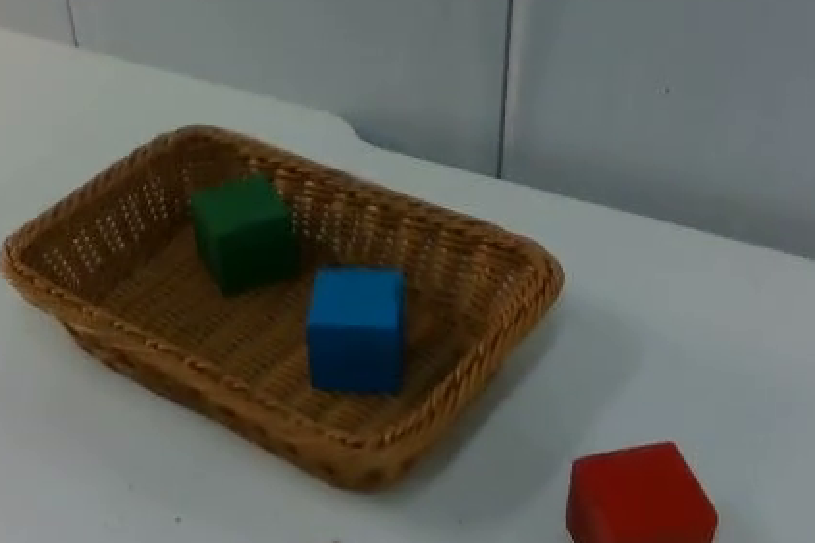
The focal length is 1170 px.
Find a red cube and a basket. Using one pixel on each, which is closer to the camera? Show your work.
Red cube: pixel (638, 517), depth ≈ 53.1 cm
Basket: pixel (216, 376), depth ≈ 60.1 cm
Comparison: 53.1 < 60.1
Answer: red cube
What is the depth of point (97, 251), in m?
0.74
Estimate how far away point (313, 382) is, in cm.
66.3
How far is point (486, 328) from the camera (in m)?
0.68
